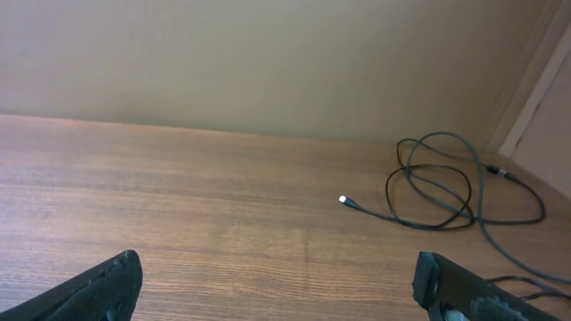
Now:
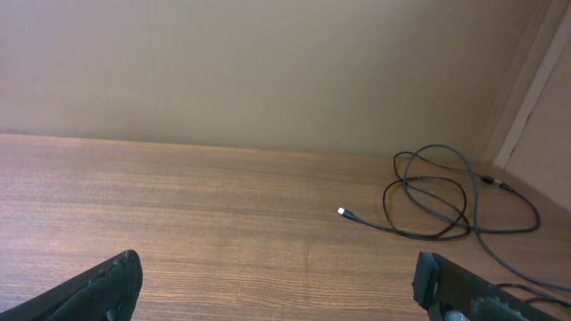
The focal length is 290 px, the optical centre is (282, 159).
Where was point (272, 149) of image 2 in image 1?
[272, 134]
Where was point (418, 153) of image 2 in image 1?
[423, 141]
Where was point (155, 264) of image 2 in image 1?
[149, 251]
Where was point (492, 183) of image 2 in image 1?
[496, 173]
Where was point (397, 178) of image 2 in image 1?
[400, 166]
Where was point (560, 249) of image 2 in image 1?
[566, 241]
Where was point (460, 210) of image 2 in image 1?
[465, 200]
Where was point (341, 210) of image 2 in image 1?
[342, 198]
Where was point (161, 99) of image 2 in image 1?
[157, 80]
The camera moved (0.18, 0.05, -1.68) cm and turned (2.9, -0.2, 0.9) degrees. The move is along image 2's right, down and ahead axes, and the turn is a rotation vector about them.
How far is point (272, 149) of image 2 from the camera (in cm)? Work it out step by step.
Match in image 1: (272, 134)
Lens distortion: small
With the camera's turn undone = (272, 134) rotated by (-2.9, 0.2, -0.9) degrees = (273, 149)
Parallax in x = 273 − 272 = 1 px, too small to triangulate
Estimated depth ≈ 65.4 cm
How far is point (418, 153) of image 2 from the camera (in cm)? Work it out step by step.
Match in image 1: (423, 141)
Lens distortion: small
With the camera's turn undone = (423, 141) rotated by (-2.9, 0.2, -0.9) degrees = (424, 153)
Parallax in x = 424 − 418 = 6 px, too small to triangulate
Estimated depth ≈ 67.3 cm
